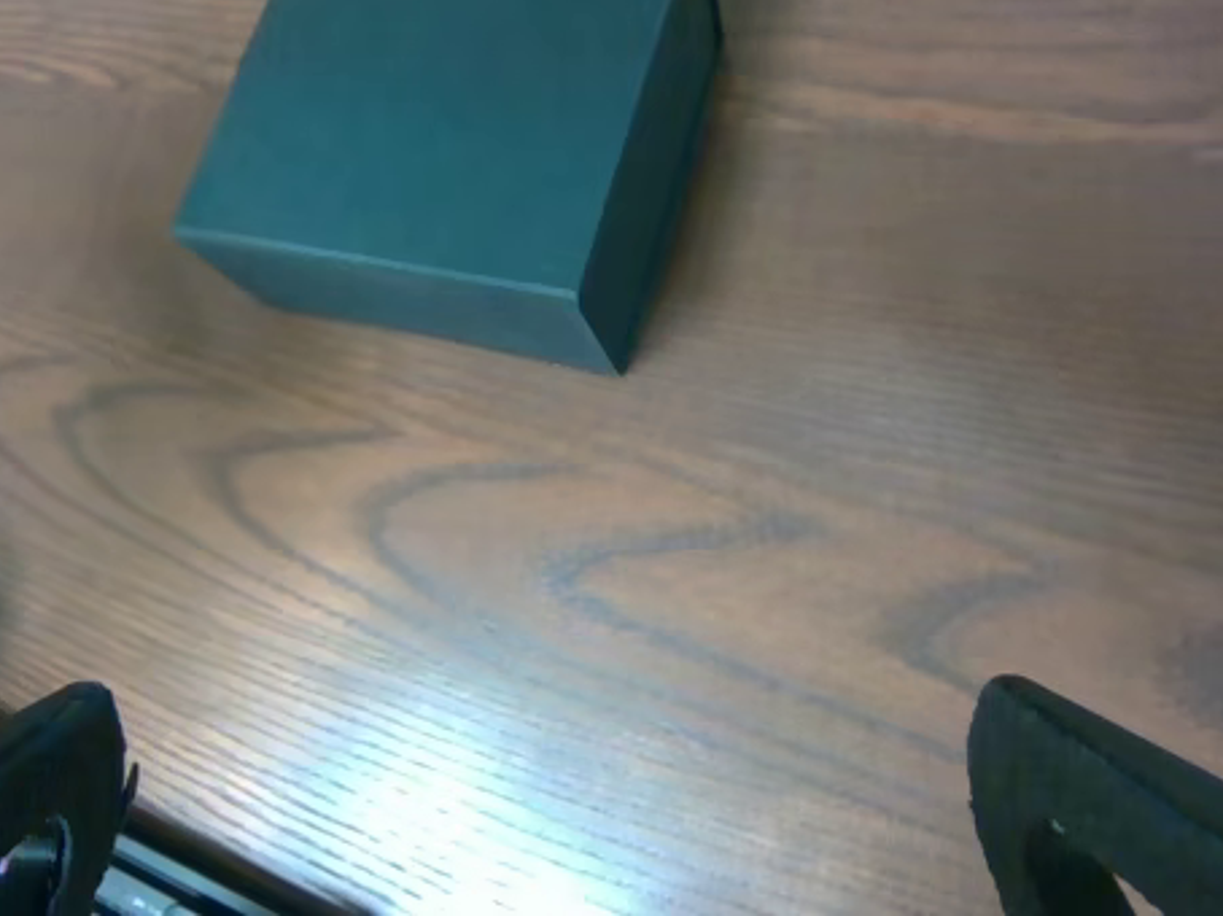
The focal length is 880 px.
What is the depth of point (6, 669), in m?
0.45
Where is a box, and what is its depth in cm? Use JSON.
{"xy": [437, 192], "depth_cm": 34.8}
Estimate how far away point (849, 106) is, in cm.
39.5
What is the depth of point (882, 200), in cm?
37.7
